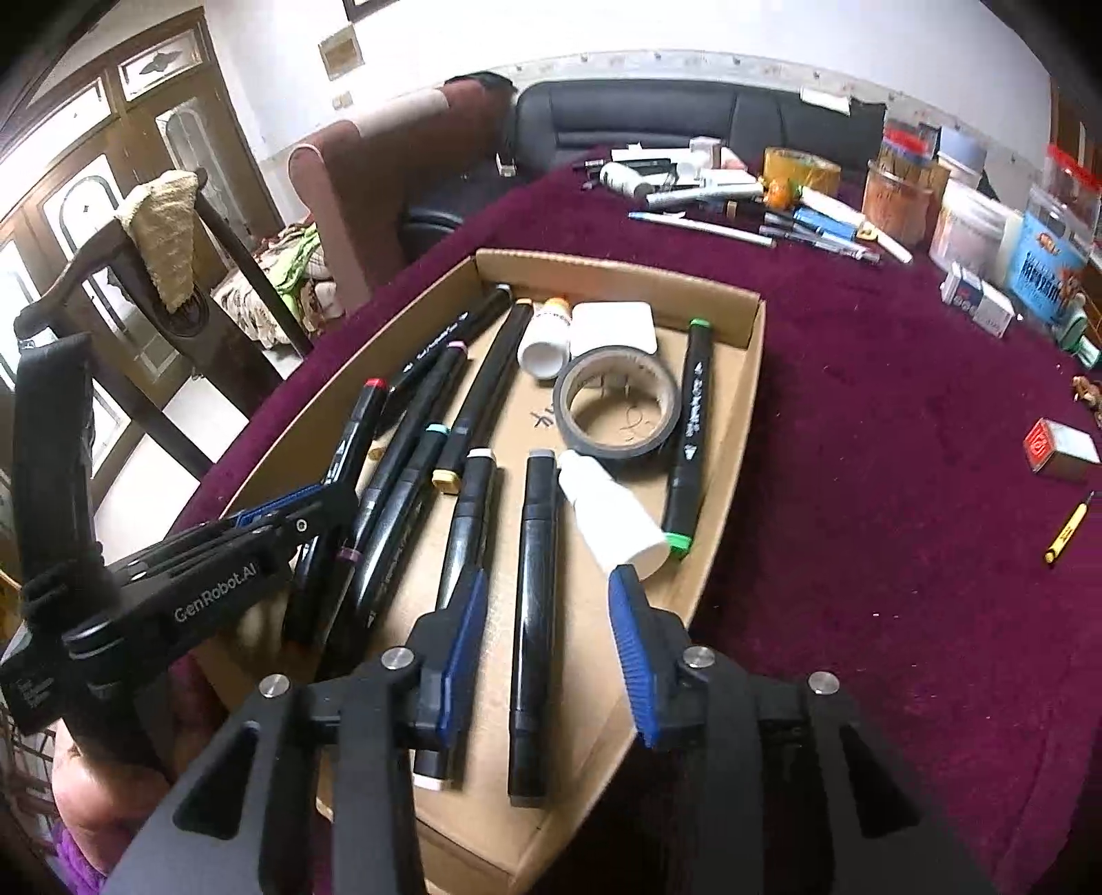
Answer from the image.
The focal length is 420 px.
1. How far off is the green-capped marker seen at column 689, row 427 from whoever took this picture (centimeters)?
19 cm
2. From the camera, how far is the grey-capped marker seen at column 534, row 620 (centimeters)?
15 cm
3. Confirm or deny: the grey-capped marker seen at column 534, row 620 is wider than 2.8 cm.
no
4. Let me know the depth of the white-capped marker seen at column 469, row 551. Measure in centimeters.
17 cm
